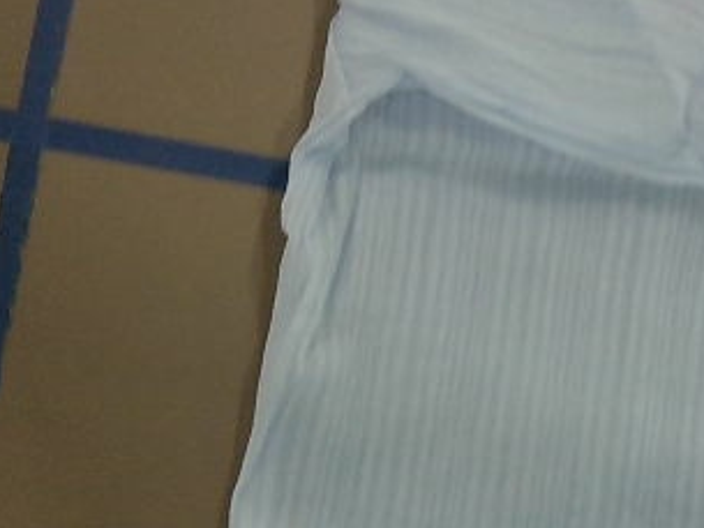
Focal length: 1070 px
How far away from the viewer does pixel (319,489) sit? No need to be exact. 32 cm.
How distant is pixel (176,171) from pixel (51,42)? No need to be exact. 5 cm.
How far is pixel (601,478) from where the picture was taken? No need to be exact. 33 cm.
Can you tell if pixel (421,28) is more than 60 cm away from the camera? No.
